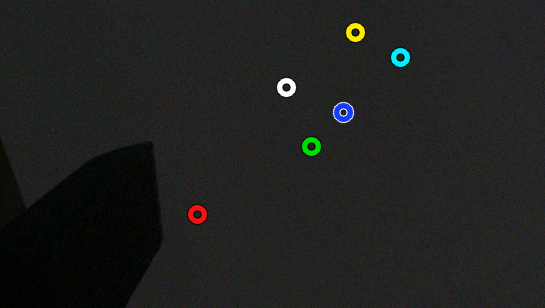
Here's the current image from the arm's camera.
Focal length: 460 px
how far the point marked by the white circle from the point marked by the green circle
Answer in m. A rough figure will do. Approximately 0.04 metres.
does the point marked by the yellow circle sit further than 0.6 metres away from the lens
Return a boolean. False
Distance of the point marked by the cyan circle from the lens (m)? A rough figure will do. Approximately 0.27 metres.
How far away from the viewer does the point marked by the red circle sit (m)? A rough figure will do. Approximately 0.27 metres.
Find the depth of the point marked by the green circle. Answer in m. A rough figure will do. Approximately 0.27 metres.
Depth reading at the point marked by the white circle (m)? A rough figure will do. Approximately 0.27 metres.
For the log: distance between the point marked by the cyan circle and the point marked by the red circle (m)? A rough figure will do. Approximately 0.15 metres.
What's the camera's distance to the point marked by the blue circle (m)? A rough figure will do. Approximately 0.27 metres.
